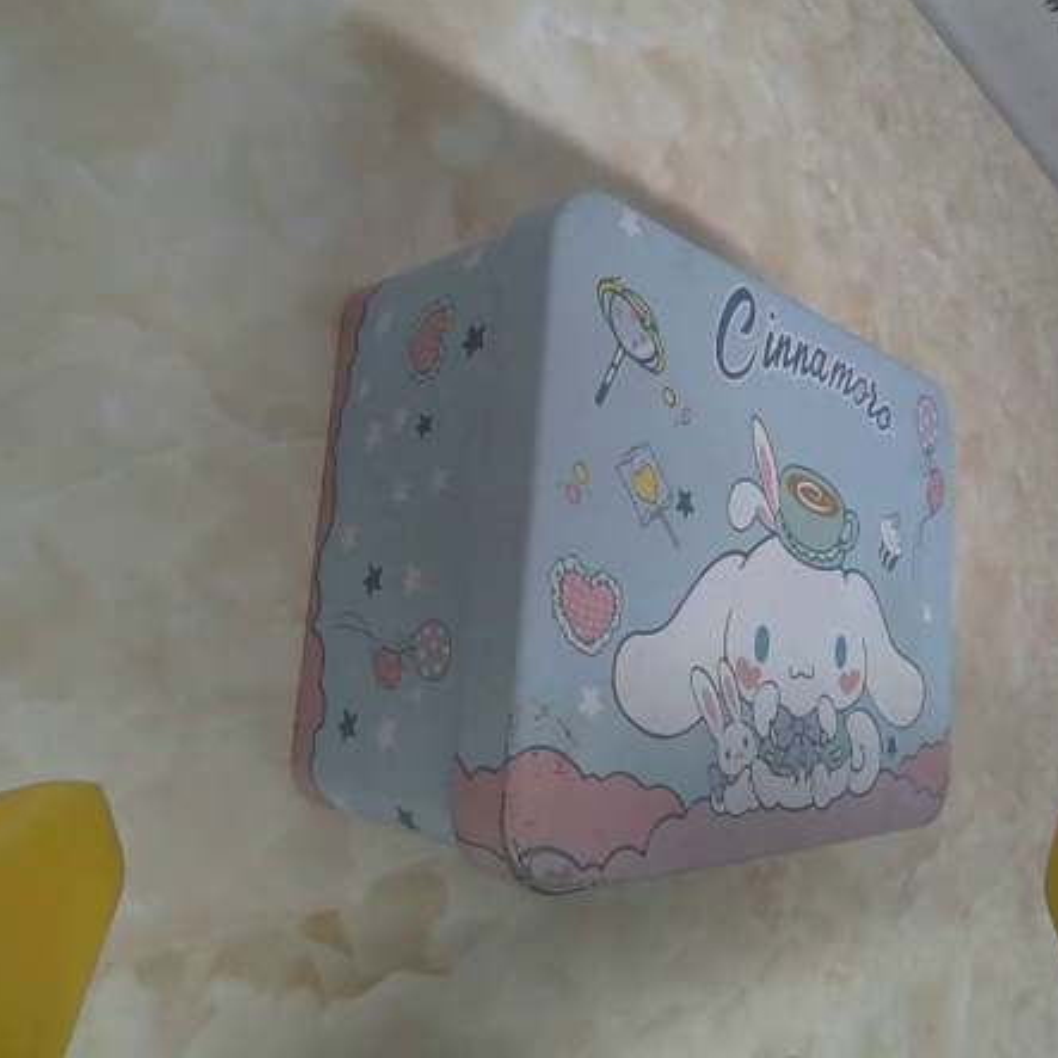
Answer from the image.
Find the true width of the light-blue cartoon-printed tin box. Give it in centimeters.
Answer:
12.5
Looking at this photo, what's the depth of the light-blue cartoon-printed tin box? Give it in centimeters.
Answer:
17.9
